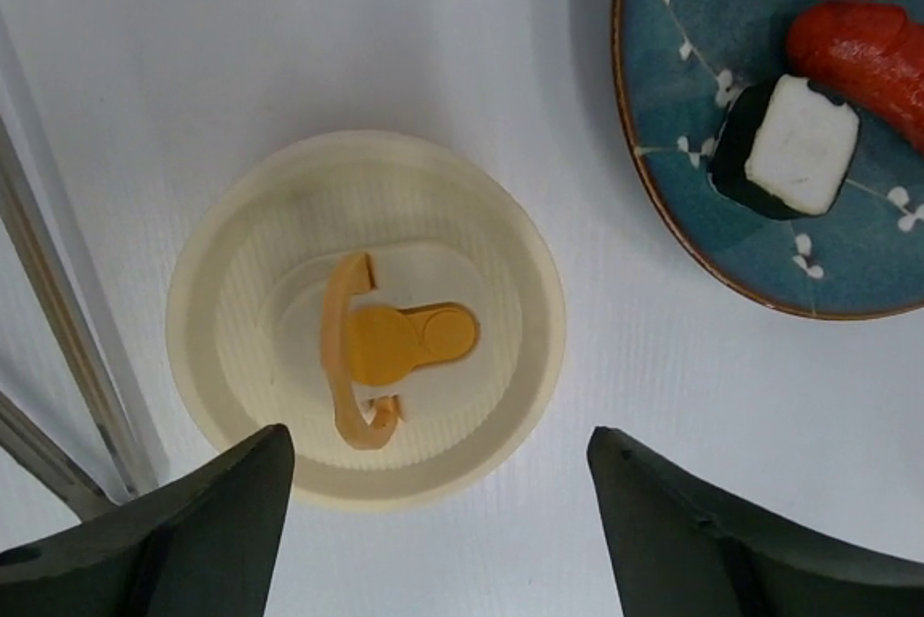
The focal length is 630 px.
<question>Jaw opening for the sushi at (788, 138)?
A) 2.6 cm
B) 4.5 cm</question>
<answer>B</answer>
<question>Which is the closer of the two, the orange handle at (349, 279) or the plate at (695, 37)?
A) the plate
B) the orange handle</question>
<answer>B</answer>
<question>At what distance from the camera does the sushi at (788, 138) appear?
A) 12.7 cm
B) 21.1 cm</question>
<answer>B</answer>
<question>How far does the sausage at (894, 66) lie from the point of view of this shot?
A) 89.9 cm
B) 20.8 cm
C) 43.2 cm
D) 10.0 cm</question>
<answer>B</answer>
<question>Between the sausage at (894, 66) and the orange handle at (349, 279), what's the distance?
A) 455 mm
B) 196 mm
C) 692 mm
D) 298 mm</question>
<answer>B</answer>
